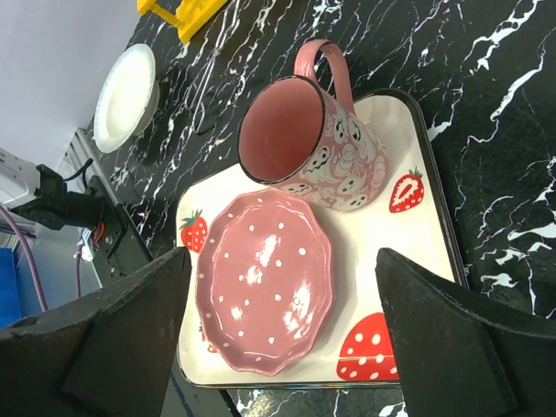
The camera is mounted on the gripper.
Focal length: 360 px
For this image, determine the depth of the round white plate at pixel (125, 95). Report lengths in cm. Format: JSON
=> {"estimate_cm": 69.9}
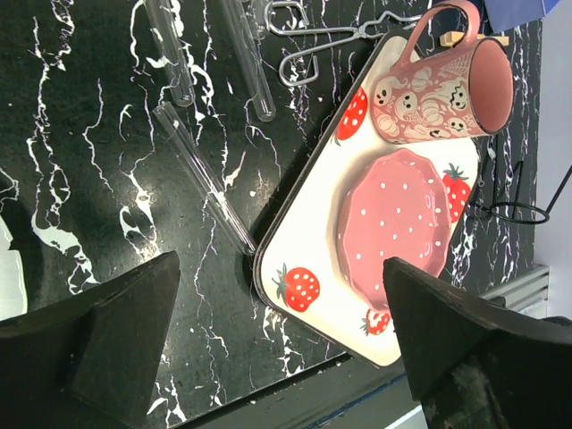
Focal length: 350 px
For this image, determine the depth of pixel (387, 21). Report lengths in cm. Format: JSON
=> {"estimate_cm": 41.0}
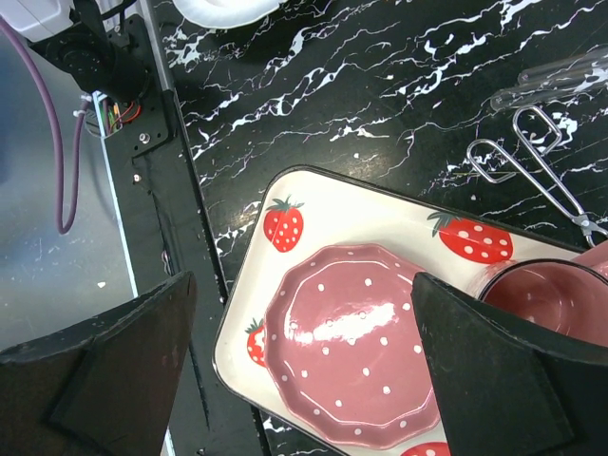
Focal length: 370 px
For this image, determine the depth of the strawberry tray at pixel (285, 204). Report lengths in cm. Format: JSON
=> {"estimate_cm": 42.2}
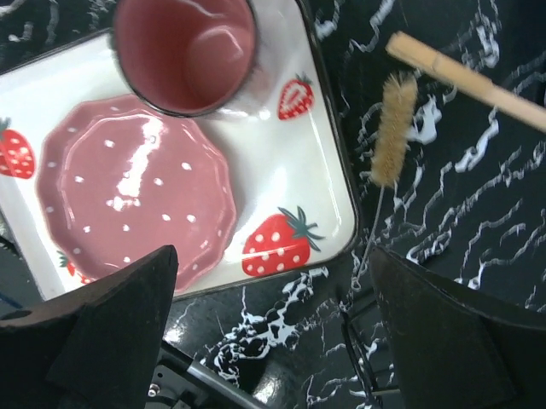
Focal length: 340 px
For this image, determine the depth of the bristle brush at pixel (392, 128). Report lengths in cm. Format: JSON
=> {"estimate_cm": 30.5}
